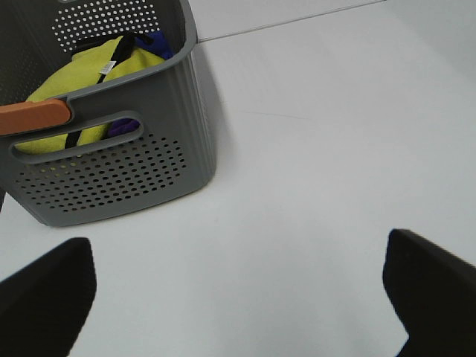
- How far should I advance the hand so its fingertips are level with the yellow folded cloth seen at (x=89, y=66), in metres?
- I'd say 0.385 metres.
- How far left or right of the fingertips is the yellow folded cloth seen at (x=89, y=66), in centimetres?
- I'd say 18.2 centimetres left.
